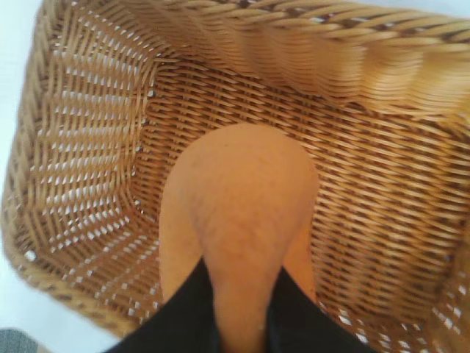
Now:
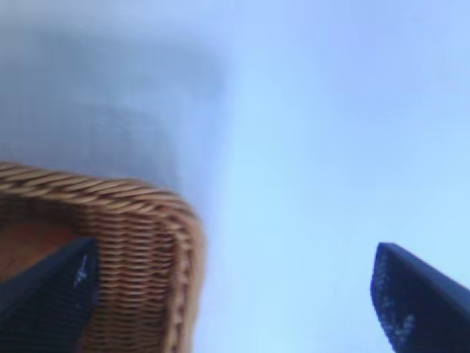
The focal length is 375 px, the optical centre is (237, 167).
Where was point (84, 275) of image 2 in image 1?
on the gripper
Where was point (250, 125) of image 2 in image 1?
out of view
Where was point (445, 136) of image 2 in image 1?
out of view
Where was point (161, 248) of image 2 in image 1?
[456, 185]
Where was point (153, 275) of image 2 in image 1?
[436, 217]
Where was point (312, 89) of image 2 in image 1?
out of view
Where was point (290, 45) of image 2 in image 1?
out of view
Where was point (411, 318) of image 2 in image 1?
on the gripper
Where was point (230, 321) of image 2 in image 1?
out of view
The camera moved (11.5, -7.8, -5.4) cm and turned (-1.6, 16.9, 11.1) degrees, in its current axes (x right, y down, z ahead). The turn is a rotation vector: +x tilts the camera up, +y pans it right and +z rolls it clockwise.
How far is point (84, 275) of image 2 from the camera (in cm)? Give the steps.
In image 1: it moves with the camera, so can't triangulate
Estimated depth: about 10.9 cm
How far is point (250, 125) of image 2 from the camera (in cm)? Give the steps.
In image 1: out of view, so can't triangulate
Estimated depth: about 28.6 cm
